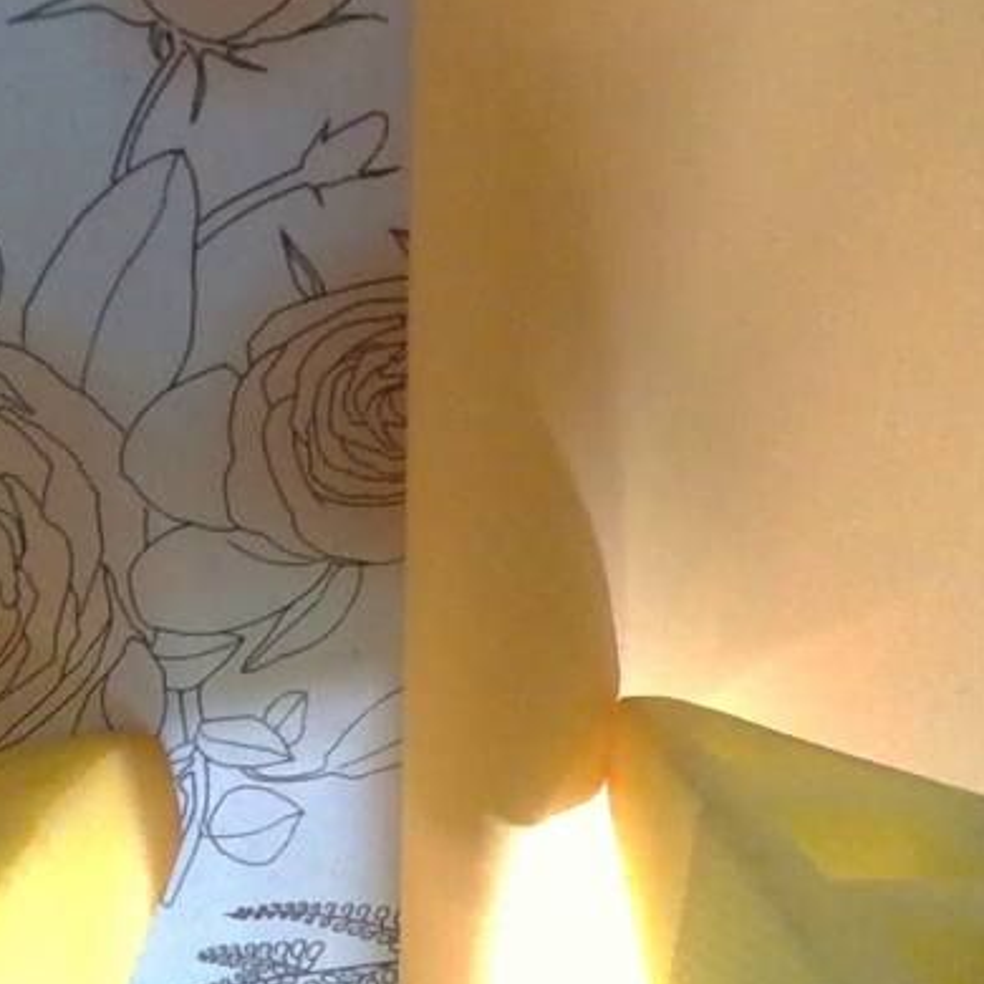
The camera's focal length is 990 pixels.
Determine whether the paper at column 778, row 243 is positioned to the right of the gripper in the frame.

Yep.

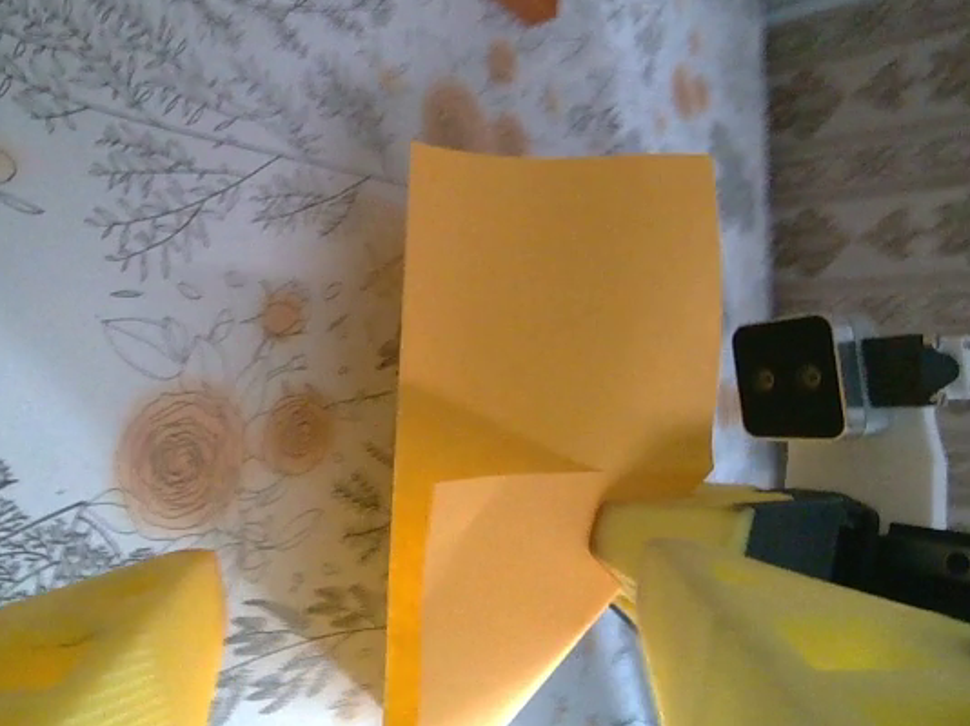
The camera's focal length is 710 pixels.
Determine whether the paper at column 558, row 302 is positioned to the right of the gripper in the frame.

Yep.

